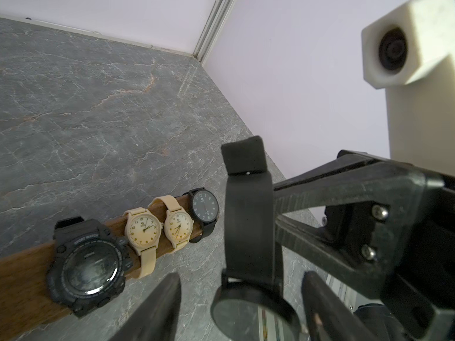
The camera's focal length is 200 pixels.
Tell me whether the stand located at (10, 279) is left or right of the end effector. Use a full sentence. The lateral correction needed for the stand located at (10, 279) is to the left.
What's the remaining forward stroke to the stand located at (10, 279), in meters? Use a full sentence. The stand located at (10, 279) lies ahead of the gripper tips, along the gripper axis, by 0.025 meters.
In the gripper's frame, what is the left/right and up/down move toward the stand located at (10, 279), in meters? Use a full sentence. To line the gripper up with the stand located at (10, 279) in its own frame, it should move 0.152 meters to the left and 0.031 meters down.
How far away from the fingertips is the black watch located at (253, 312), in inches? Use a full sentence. Distance from the claw tips to the black watch located at (253, 312) is estimated at 0.7 inches.
